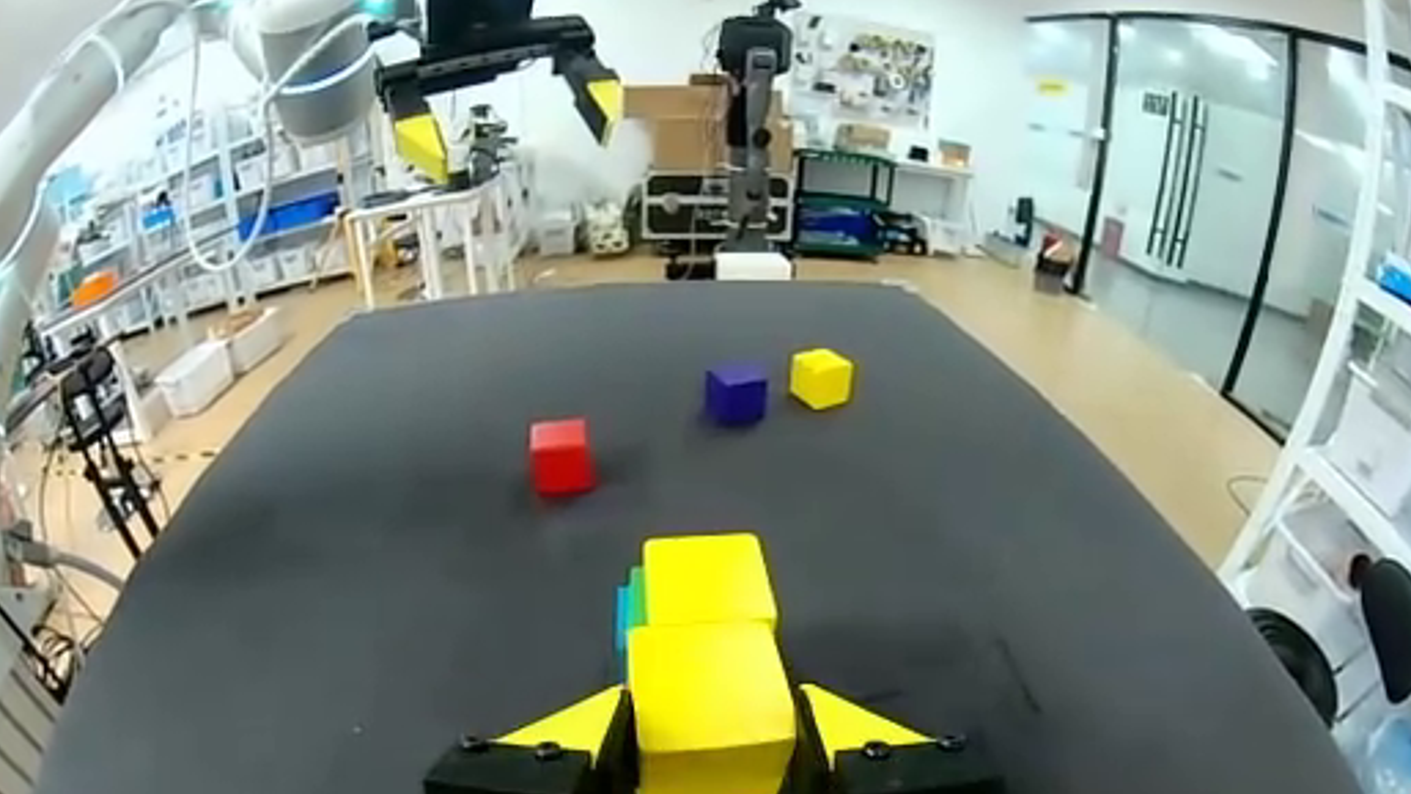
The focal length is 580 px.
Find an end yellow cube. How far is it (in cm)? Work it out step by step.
Position in the image: (706, 578)
Opposite edges: (646, 581), (770, 581)
Size in pixels = 770 − 646 = 124 px
True size ≈ 3.0 cm
Depth = focal length × true size / size in pixels = 580 × 3.0 / 124 = 14.0 cm
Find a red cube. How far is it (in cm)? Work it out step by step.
Position in the image: (561, 460)
Opposite edges: (558, 420), (564, 491)
Size in pixels = √((564 − 558)² + (491 − 420)²) = 71 px
True size ≈ 3.9 cm
Depth = focal length × true size / size in pixels = 580 × 3.9 / 71 = 31.9 cm
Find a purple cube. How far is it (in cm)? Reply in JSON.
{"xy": [731, 386], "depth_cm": 35.9}
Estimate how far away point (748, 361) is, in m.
0.457
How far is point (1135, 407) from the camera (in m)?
2.229
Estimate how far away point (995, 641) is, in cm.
23.5
